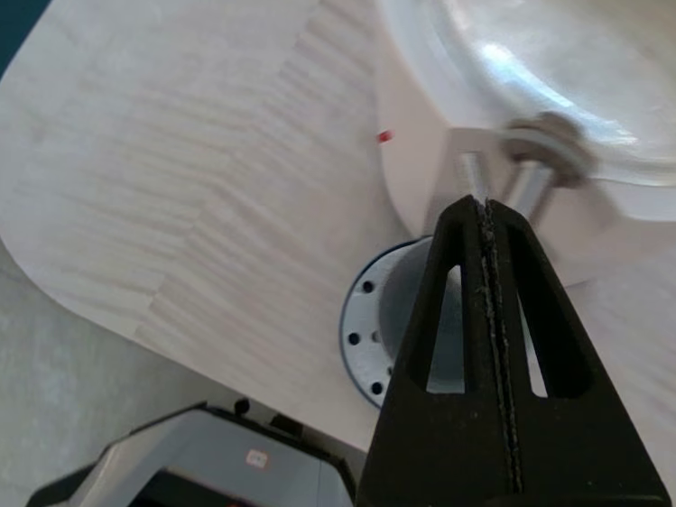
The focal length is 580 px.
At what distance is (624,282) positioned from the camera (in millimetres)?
405

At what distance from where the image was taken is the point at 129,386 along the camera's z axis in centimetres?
120.8

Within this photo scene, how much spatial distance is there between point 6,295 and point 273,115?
1036 millimetres

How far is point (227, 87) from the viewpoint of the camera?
0.465m

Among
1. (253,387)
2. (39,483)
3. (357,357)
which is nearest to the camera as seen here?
(357,357)

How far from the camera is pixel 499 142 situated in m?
0.190

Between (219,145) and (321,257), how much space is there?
118 millimetres

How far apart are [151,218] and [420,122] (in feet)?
0.947

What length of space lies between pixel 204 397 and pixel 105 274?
2.483 ft

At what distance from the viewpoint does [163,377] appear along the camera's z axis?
1.202 metres

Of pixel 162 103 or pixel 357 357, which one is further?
pixel 162 103

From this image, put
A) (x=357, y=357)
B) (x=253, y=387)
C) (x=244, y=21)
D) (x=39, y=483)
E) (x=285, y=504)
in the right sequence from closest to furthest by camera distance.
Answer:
(x=357, y=357), (x=253, y=387), (x=244, y=21), (x=285, y=504), (x=39, y=483)

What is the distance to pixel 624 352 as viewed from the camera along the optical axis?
39.7 cm

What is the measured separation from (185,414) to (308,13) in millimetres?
689

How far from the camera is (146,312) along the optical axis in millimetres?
441

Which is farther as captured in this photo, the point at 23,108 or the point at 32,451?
the point at 32,451

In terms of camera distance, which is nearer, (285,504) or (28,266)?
(28,266)

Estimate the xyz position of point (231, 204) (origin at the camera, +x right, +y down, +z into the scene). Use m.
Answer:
(-0.077, -0.037, 0.448)

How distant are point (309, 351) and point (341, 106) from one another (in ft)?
0.618

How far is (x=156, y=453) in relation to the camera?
945 millimetres

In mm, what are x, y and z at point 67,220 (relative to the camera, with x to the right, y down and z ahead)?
(-198, -25, 460)

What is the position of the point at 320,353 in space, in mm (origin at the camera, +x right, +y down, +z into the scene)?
(-11, 71, 420)

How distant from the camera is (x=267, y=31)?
1.547 feet
